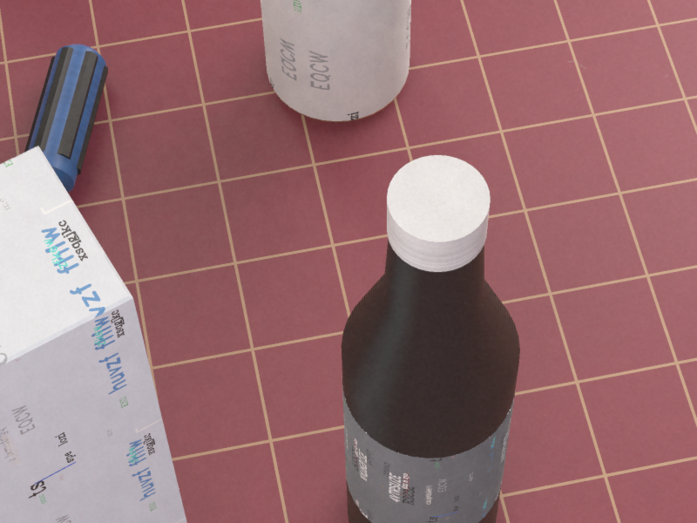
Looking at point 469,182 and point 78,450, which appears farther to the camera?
point 469,182

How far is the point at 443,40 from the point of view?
0.839 meters

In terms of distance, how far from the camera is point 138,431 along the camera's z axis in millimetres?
496

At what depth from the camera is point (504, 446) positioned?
64.0 centimetres

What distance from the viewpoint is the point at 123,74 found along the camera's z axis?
83.1 centimetres

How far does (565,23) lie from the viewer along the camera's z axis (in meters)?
0.843

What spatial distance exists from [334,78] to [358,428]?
0.713 feet

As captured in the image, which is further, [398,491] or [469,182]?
[398,491]

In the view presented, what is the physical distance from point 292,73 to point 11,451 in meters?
0.356

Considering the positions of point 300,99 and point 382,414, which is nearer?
point 382,414

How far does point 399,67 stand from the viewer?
0.801 m

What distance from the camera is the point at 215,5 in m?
0.851

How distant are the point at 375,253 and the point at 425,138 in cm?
6.5

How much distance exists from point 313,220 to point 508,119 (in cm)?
10.3

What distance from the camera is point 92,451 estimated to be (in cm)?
49.1

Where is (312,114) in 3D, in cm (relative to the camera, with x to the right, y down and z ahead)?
(-1.6, -6.6, 80.9)

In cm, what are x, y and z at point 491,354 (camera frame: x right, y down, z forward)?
(4.6, 3.0, 57.6)
